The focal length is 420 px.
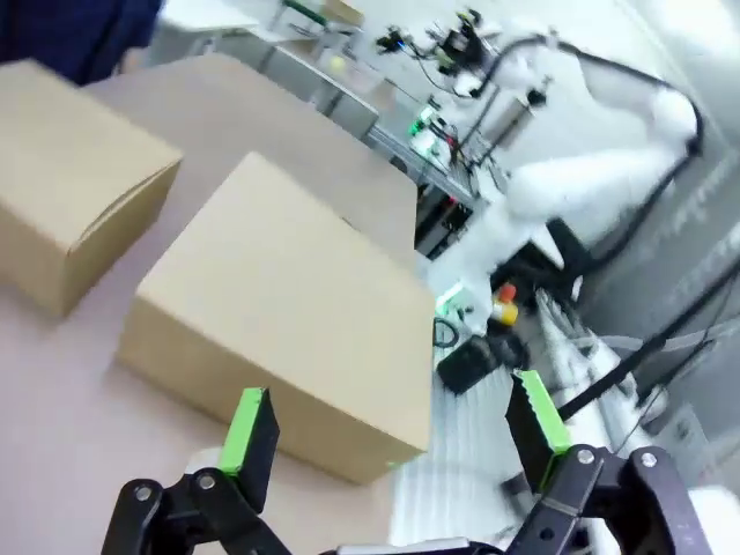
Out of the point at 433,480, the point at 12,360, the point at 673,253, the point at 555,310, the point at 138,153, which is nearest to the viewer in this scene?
the point at 12,360

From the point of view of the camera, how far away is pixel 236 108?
69.0 cm

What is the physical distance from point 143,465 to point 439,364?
626mm

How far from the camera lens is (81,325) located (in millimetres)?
275

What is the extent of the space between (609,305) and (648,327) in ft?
1.566

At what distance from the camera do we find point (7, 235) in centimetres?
21.7

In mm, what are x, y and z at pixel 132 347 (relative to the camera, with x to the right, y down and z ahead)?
(-171, 46, 268)

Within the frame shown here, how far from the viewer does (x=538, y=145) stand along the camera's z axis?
3116mm

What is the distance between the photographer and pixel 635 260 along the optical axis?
2779 mm

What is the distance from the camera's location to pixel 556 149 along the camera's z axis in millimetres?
3111

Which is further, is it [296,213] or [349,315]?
[296,213]

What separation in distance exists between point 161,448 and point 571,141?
3.549m

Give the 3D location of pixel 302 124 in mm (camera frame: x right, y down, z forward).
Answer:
(-140, -331, 822)

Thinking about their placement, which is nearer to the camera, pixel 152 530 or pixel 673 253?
pixel 152 530

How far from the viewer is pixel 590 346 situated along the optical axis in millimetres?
1083

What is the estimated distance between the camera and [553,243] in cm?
223.3

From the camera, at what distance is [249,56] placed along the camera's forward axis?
2406 mm

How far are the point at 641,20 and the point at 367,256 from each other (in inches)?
129.84

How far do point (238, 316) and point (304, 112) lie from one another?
727 millimetres

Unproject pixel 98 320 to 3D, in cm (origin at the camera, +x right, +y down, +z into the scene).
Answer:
(-21.8, 3.0, 28.9)

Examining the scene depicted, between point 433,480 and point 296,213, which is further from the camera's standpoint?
point 433,480

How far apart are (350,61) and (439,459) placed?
6.721 feet

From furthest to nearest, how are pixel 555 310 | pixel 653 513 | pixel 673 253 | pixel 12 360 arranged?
pixel 673 253
pixel 555 310
pixel 12 360
pixel 653 513
